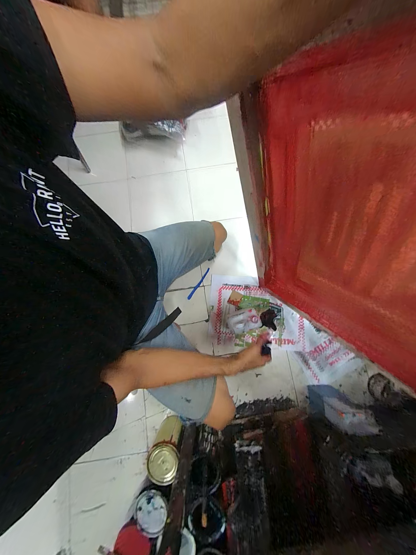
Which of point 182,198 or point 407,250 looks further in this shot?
point 182,198

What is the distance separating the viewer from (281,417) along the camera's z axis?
25.48 inches

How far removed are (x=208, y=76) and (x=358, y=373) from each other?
0.98m

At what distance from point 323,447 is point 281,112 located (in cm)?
88.3

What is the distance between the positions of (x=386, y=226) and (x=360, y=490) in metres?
0.65

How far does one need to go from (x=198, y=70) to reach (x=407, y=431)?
3.368 feet

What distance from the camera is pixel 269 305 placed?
756 millimetres

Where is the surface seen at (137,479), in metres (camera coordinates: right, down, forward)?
(-0.258, 0.739, 0.642)

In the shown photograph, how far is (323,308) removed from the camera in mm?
545

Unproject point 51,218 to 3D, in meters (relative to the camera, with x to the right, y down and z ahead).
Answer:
(-0.162, -0.061, 0.182)

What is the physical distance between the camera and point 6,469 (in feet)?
0.62

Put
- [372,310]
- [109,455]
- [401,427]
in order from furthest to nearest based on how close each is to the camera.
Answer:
1. [109,455]
2. [401,427]
3. [372,310]

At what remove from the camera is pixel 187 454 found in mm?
498

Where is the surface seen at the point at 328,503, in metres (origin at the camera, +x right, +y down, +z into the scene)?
(0.300, 0.560, 0.436)

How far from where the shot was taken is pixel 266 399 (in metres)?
0.69

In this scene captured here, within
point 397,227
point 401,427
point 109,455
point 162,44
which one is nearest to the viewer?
point 162,44

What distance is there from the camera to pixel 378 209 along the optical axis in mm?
277

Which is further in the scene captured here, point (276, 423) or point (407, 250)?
point (276, 423)

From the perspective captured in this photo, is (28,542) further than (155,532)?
Yes

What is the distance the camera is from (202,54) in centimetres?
17.1

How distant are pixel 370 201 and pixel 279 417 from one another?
738mm

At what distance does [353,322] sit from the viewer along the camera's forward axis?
485mm

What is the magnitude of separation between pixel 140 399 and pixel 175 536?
430 mm
